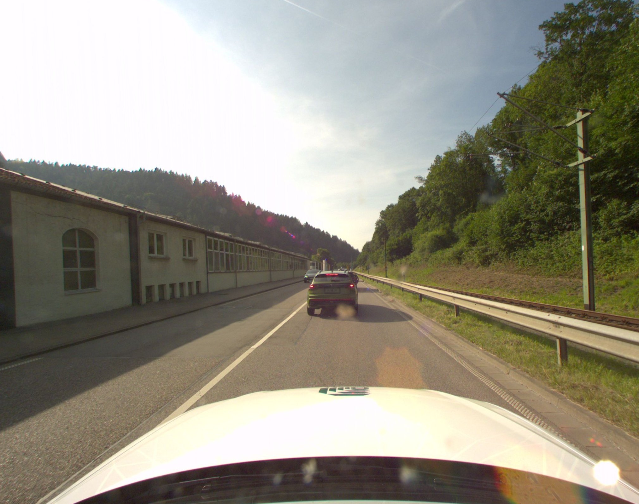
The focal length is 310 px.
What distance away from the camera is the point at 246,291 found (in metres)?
21.3

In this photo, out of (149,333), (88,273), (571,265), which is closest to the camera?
(149,333)

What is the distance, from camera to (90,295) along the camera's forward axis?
11.5m

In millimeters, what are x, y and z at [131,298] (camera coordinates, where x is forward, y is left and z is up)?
(13575, 7952, -1989)

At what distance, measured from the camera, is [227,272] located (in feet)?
79.1

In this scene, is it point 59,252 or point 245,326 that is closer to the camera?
point 245,326

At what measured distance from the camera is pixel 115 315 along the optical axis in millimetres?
10808

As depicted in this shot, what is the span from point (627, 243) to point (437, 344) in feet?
63.0

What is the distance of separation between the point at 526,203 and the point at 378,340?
1024 inches

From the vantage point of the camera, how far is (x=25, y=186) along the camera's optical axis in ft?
31.1

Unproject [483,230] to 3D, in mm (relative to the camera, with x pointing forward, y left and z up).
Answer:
(30470, -16889, 2176)

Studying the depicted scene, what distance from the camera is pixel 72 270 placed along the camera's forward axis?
1112 cm

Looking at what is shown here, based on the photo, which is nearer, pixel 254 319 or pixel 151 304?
pixel 254 319

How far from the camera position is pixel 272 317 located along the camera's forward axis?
32.5 feet

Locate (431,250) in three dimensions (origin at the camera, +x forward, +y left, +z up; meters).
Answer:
(52.45, -19.85, 0.19)

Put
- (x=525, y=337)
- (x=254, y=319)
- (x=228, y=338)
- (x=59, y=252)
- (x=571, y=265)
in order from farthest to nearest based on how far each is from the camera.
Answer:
(x=571, y=265) → (x=59, y=252) → (x=254, y=319) → (x=228, y=338) → (x=525, y=337)

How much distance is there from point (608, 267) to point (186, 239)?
960 inches

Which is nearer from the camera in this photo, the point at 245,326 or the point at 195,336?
the point at 195,336

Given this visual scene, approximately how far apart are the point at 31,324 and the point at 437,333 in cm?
1113

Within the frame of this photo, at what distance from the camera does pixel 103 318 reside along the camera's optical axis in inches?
395

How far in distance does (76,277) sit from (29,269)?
172cm

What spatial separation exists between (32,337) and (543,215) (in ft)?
95.6

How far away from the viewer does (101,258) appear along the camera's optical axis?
40.1 ft
